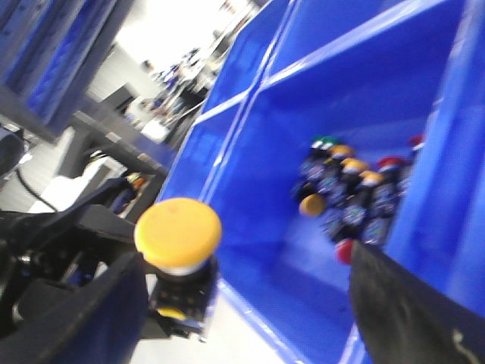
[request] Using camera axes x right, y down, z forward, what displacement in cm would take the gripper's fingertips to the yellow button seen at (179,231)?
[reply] (-3.0, -0.6, 5.0)
